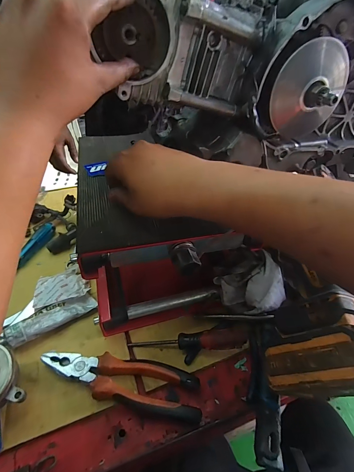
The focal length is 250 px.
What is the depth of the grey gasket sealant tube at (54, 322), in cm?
36.3
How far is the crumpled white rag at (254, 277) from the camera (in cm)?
35.8
